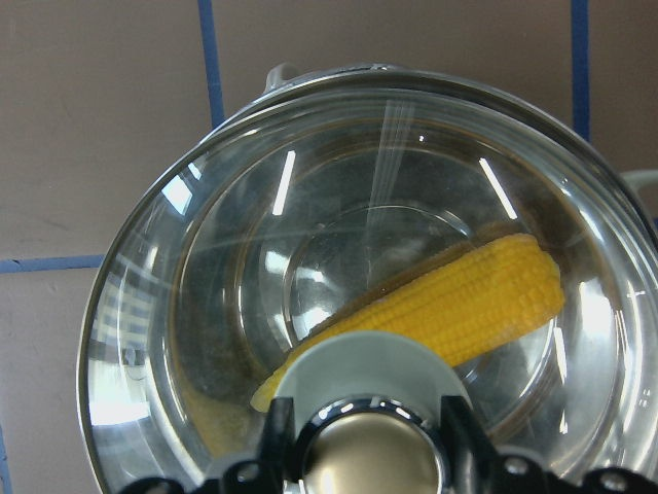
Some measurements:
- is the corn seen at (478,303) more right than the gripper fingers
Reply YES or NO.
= YES.
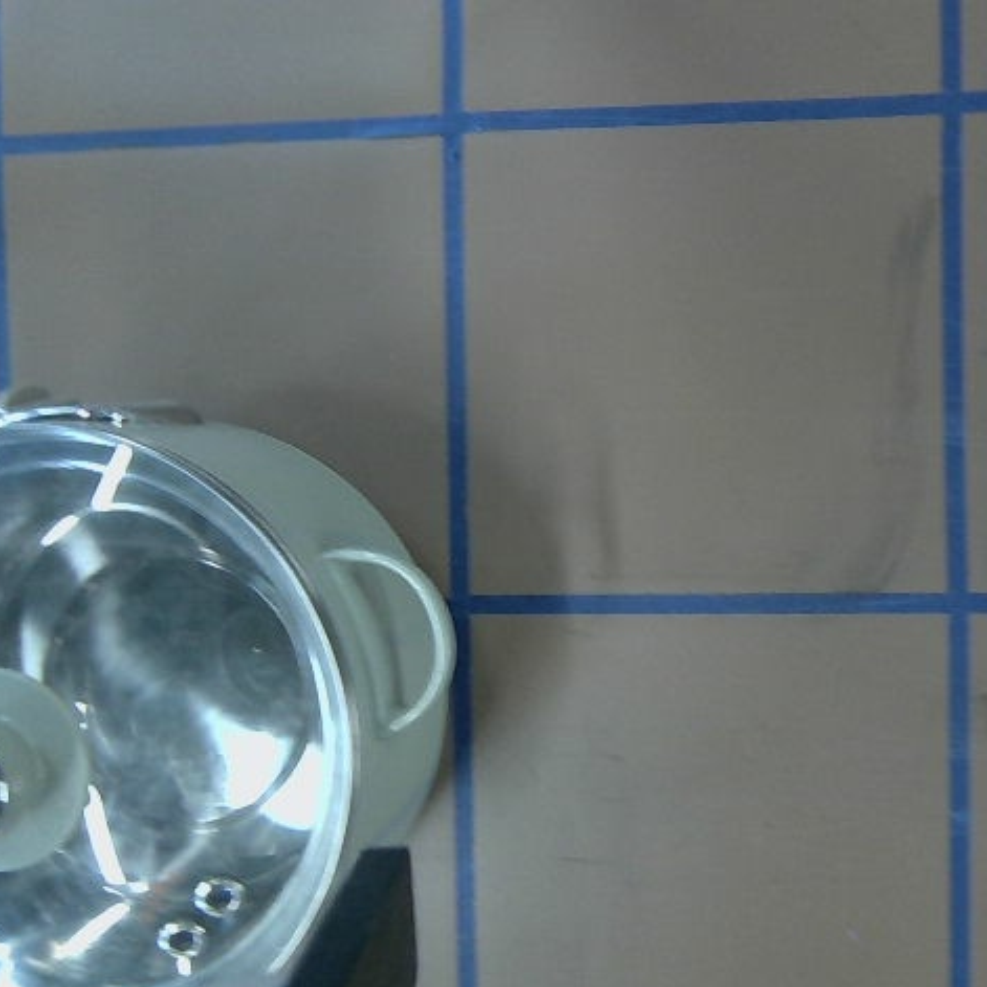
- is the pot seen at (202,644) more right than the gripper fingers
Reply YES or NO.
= NO.
